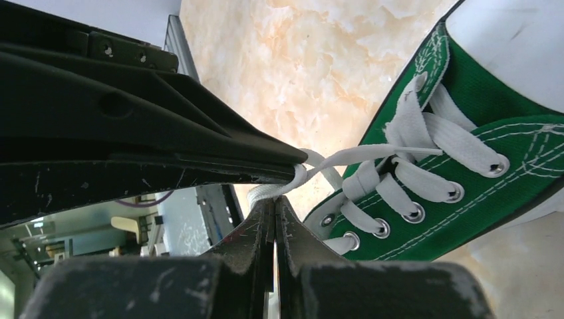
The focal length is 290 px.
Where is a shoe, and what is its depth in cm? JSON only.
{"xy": [455, 177], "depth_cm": 10.8}
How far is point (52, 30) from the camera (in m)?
0.107
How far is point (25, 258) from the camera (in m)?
3.984
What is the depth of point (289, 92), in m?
0.285
